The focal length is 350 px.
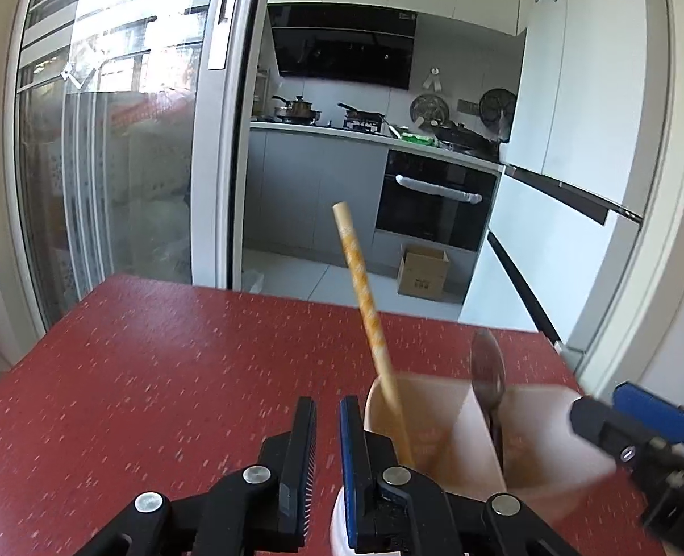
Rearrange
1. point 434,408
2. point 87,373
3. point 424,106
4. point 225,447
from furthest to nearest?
point 424,106 > point 87,373 > point 225,447 > point 434,408

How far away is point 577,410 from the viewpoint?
12.4 cm

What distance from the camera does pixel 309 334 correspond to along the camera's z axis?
1.454 ft

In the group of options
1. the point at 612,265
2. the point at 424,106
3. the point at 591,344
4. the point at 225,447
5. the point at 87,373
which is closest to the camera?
the point at 225,447

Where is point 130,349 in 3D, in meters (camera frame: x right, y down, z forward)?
(-0.249, 0.078, 0.353)

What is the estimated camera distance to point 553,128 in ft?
2.495

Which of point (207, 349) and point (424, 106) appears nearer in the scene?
point (207, 349)

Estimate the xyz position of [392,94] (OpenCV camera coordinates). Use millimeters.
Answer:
(330, -1200, 2050)

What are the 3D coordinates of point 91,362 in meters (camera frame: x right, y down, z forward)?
(-0.287, 0.089, 0.318)

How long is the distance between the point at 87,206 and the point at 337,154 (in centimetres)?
141.0

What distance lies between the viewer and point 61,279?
72.7cm

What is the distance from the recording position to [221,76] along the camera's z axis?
1.356ft

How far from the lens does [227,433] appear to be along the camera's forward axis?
0.279 m

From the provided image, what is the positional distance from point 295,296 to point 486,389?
59.55 inches

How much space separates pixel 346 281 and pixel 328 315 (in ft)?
4.597

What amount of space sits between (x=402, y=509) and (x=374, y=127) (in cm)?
209.9

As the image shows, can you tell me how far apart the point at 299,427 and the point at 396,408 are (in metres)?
0.095

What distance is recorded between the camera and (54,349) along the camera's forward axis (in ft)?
1.047

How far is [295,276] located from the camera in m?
1.853

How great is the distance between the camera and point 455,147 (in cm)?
173.7

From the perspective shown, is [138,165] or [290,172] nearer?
[138,165]

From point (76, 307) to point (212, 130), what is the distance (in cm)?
32.5

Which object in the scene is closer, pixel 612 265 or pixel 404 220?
pixel 612 265
